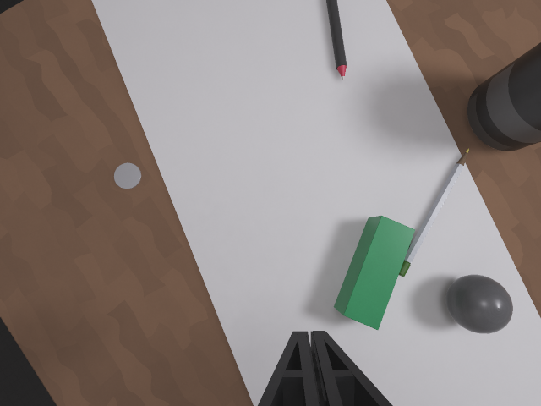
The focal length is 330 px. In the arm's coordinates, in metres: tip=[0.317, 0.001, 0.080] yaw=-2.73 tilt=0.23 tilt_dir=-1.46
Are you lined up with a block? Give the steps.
Block: at (374, 271)
Where the gripper would land: (281, 290)
Error right in the picture ≈ 0.066 m
Error up in the picture ≈ 0.016 m
Picture right, in the arm's axes = (cos(yaw), sin(yaw)) = (cos(-2.73), sin(-2.73)) = (-0.916, -0.400)
Picture up, in the arm's axes = (-sin(yaw), cos(yaw)) = (0.400, -0.916)
Move = error right × picture right + error up × picture up = 0.066 × (-0.916, -0.400) + 0.016 × (0.400, -0.916) = (-0.054, -0.041) m
Target = tip + move = (0.317, 0.001) + (-0.054, -0.041) = (0.263, -0.040) m
Length of the move = √((-0.054)² + (-0.041)²) = 0.068 m
Lined up (within 0.02 m)? 0.068 ≥ 0.02, so no
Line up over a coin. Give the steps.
Coin: at (128, 176)
Where the gripper would land: (281, 290)
Error right in the picture ≈ -0.123 m
Error up in the picture ≈ 0.095 m
Picture right, in the arm's axes = (cos(yaw), sin(yaw)) = (cos(-2.73), sin(-2.73)) = (-0.916, -0.400)
Picture up, in the arm's axes = (-sin(yaw), cos(yaw)) = (0.400, -0.916)
Move = error right × picture right + error up × picture up = -0.123 × (-0.916, -0.400) + 0.095 × (0.400, -0.916) = (0.151, -0.038) m
Target = tip + move = (0.317, 0.001) + (0.151, -0.038) = (0.468, -0.037) m
Length of the move = √(0.151² + (-0.038)²) = 0.156 m
Lined up before moving (within 0.02 m)? 0.156 ≥ 0.02, so no
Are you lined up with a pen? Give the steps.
Pen: at (336, 36)
Where the gripper would land: (281, 290)
Error right in the picture ≈ 0.053 m
Error up in the picture ≈ 0.211 m
Picture right, in the arm's axes = (cos(yaw), sin(yaw)) = (cos(-2.73), sin(-2.73)) = (-0.916, -0.400)
Picture up, in the arm's axes = (-sin(yaw), cos(yaw)) = (0.400, -0.916)
Move = error right × picture right + error up × picture up = 0.053 × (-0.916, -0.400) + 0.211 × (0.400, -0.916) = (0.036, -0.214) m
Target = tip + move = (0.317, 0.001) + (0.036, -0.214) = (0.353, -0.213) m
Length of the move = √(0.036² + (-0.214)²) = 0.217 m
Lined up (within 0.02 m)? 0.217 ≥ 0.02, so no
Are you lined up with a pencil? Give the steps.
Pencil: at (433, 214)
Where the gripper would land: (281, 290)
Error right in the picture ≈ 0.126 m
Error up in the picture ≈ 0.059 m
Picture right, in the arm's axes = (cos(yaw), sin(yaw)) = (cos(-2.73), sin(-2.73)) = (-0.916, -0.400)
Picture up, in the arm's axes = (-sin(yaw), cos(yaw)) = (0.400, -0.916)
Move = error right × picture right + error up × picture up = 0.126 × (-0.916, -0.400) + 0.059 × (0.400, -0.916) = (-0.092, -0.104) m
Target = tip + move = (0.317, 0.001) + (-0.092, -0.104) = (0.225, -0.103) m
Length of the move = √((-0.092)² + (-0.104)²) = 0.139 m
Lined up (within 0.02 m)? 0.139 ≥ 0.02, so no
